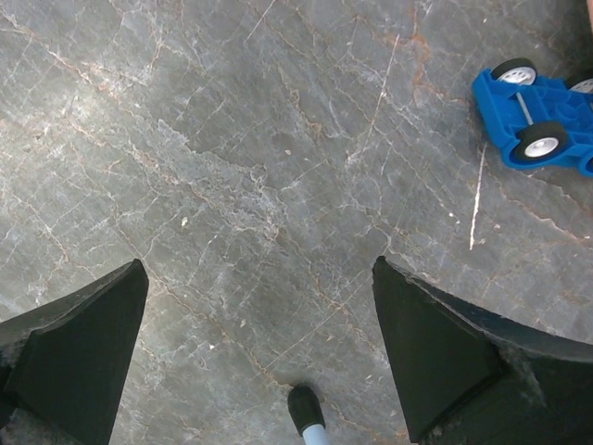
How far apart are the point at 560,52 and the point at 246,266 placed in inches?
9.56

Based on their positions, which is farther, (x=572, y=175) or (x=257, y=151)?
(x=572, y=175)

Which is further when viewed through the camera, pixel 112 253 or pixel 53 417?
pixel 112 253

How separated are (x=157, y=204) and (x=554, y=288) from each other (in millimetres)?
273

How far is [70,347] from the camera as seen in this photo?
3.42 inches

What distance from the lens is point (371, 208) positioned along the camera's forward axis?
0.26 m

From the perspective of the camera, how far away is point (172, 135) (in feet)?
0.74

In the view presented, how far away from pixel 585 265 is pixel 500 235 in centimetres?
7.0

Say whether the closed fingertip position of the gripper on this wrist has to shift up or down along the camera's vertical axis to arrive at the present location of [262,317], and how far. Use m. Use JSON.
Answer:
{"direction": "down", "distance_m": 0.042}

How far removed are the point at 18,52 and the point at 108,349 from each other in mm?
189

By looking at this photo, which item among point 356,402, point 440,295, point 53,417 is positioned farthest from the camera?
point 356,402

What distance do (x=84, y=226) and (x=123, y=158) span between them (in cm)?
4.6

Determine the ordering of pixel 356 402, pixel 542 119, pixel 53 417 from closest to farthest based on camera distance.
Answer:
pixel 53 417 < pixel 542 119 < pixel 356 402

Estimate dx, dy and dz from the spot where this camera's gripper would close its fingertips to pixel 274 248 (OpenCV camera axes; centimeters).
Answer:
(0.0, -0.1, 9.8)

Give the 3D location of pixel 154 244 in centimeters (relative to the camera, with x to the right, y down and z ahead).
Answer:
(-8.5, 1.3, 23.2)

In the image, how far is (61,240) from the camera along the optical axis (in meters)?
0.22

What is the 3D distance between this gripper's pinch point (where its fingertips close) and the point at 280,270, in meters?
0.10

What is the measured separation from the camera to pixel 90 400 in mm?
97

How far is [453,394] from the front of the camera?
9.0 cm

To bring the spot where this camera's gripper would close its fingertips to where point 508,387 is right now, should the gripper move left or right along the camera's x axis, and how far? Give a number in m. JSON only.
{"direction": "right", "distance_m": 0.050}

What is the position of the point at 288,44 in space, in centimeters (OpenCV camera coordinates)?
(-0.5, -10.4, 23.5)

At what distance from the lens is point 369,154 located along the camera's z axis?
0.25m

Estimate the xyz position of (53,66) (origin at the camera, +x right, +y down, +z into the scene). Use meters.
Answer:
(-0.134, -0.086, 0.209)

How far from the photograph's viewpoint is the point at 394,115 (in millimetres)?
253

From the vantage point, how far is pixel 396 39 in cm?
24.8

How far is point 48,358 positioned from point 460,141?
0.837 feet

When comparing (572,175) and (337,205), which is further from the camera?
(572,175)
